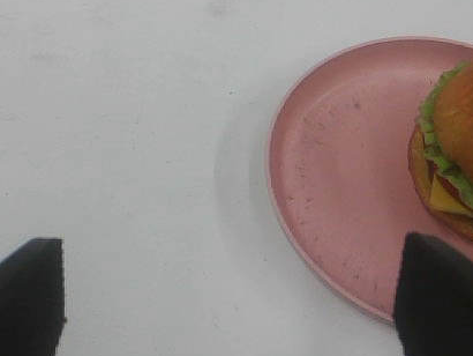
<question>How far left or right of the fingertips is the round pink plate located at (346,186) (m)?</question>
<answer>0.08 metres to the right</answer>
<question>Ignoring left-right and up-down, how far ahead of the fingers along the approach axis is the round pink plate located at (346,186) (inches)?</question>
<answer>9 inches</answer>
